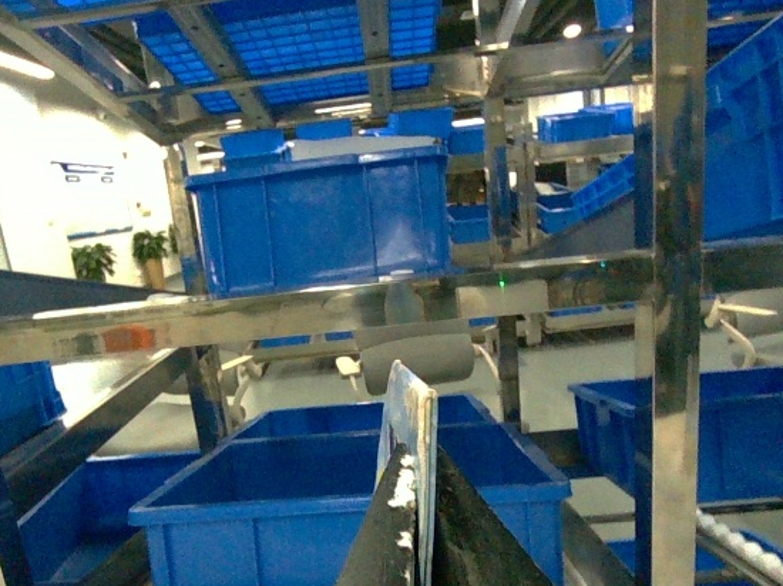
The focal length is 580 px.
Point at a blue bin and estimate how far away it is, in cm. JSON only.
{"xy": [370, 209], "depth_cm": 75.1}
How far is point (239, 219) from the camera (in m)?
0.769
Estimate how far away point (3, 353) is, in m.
0.505
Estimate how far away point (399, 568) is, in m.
0.070
